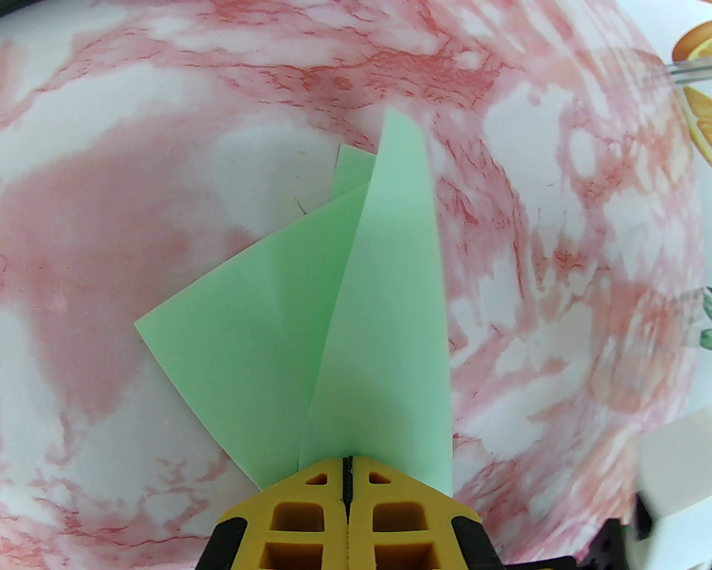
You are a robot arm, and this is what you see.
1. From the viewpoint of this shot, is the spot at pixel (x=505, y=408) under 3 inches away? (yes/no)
No.
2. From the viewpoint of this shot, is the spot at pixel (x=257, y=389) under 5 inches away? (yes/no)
Yes.
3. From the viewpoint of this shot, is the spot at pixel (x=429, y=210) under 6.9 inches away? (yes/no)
Yes.
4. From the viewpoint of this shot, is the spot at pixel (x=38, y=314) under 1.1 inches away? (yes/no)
No.
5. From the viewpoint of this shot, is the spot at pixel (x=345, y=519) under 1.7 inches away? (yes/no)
No.
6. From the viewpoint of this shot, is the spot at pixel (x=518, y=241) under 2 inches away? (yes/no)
No.
